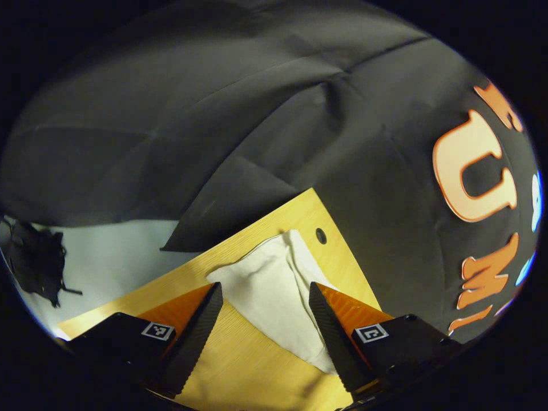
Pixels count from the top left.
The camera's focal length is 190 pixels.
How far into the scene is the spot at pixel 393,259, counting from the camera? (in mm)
~418 mm
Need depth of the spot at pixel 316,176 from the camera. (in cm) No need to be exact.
~47 cm
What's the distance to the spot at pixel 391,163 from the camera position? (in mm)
~350 mm
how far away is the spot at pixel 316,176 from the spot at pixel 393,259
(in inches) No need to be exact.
~14 in
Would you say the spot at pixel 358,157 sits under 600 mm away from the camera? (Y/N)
Y
